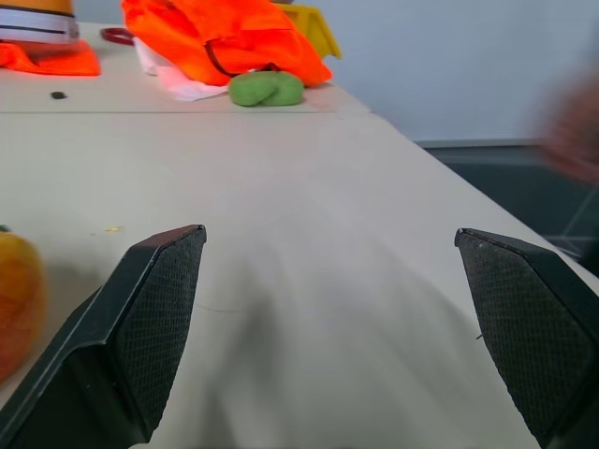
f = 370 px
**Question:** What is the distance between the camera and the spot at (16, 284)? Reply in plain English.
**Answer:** Around 11 cm.

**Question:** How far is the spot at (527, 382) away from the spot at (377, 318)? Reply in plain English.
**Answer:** Straight line: 9 cm.

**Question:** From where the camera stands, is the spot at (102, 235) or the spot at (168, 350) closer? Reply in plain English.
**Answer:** The spot at (168, 350) is nearer the lens.

